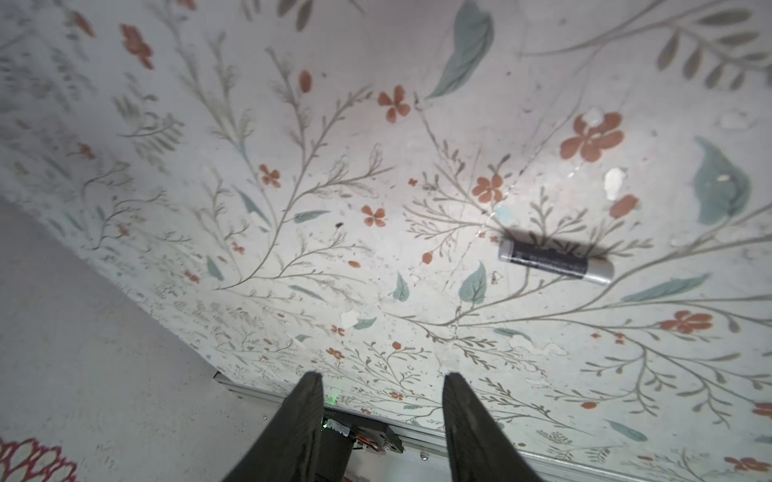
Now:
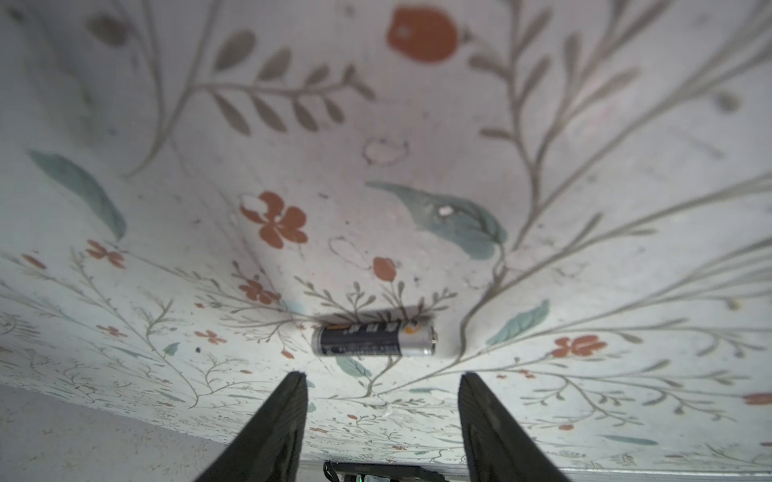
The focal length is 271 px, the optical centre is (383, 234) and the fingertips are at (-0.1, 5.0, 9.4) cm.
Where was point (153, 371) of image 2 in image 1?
[243, 233]
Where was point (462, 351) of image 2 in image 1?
[593, 300]
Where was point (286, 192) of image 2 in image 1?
[629, 119]
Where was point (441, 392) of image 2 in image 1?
[523, 338]
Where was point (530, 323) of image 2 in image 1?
[677, 290]
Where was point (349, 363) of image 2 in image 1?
[476, 284]
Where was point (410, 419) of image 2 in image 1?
[453, 363]
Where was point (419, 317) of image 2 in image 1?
[597, 257]
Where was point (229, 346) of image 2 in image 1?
[378, 231]
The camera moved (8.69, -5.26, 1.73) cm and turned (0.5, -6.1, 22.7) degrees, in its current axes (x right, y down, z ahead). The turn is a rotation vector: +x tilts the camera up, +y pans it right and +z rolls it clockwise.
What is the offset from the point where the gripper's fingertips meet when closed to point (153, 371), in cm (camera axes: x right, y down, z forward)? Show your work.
In image 1: (243, 233)
Lens distortion: small
With the camera's turn undone = (243, 233) rotated by (-0.5, 6.1, -22.7) degrees = (287, 281)
Disparity in x = 287 - 153 = 134 px
Pixels from centre = 287 - 383 = -96 px
Depth = (focal length * move right - pixels from centre * move ahead) / disparity = (271 * 8.69 - (-96) * 1.73) / 134 = (2354.99 - (-166.08)) / 134 = 2521.07 / 134 = 18.8 cm
Right of the camera: about -16.0 cm
Down from the camera: about 9.0 cm
Offset = (right, down, depth) - fingertips = (-16.0, 9.0, 18.8) - (-0.1, 5.0, 9.4) = (-15.9, 4.0, 9.4) cm
Would the fingertips close on that exact spot? no
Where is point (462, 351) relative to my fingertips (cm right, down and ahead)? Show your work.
In image 1: (593, 300)
Lens distortion: small
With the camera's turn undone = (593, 300) rotated by (-0.5, 6.1, -22.7) degrees = (654, 208)
Disparity in x = 654 - 462 = 192 px
Pixels from centre = 654 - 383 = 271 px
Depth = (focal length * move right - pixels from centre * move ahead) / disparity = (271 * 8.69 - 271 * 1.73) / 192 = (2354.99 - 468.83) / 192 = 1886.16 / 192 = 9.8 cm
Right of the camera: about 2.9 cm
Down from the camera: about 4.0 cm
Offset = (right, down, depth) - fingertips = (2.9, 4.0, 9.8) - (-0.1, 5.0, 9.4) = (3.0, -1.0, 0.4) cm
Would the fingertips close on that exact spot? maybe
